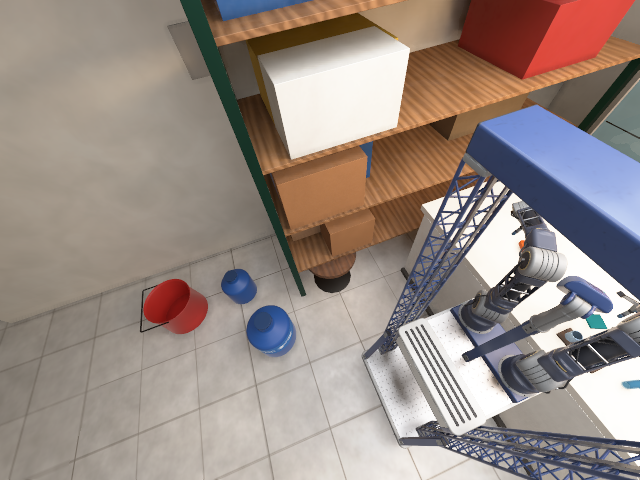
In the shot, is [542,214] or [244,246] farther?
[244,246]

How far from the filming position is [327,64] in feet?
3.16

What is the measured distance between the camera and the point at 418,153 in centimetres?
187.0

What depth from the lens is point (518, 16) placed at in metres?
1.30

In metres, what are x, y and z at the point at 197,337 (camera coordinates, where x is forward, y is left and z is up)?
(2.234, 1.084, -0.863)

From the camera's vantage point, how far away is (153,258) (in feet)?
8.10

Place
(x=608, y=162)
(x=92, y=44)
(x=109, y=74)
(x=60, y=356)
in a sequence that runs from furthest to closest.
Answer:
(x=60, y=356), (x=109, y=74), (x=92, y=44), (x=608, y=162)

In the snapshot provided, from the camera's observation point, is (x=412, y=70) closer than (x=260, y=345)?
Yes

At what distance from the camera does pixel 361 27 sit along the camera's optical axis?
120.0cm

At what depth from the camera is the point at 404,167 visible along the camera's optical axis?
180.0cm

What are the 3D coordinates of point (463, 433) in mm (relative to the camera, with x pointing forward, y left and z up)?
(982, -558, -753)

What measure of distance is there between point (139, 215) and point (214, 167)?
749mm

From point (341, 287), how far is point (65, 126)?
2.18 metres

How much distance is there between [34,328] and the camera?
2.43 metres

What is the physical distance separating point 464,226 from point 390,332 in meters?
0.99

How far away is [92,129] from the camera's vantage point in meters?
1.50

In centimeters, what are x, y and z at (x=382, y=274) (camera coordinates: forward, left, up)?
(240.7, -59.6, -32.9)

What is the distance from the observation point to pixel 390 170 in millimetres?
1797

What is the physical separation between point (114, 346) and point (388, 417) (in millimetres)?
2374

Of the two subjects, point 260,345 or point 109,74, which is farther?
point 260,345

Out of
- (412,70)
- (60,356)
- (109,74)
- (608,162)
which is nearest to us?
(608,162)

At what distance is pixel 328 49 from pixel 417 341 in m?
1.34

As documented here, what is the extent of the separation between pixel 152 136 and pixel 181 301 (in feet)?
4.99
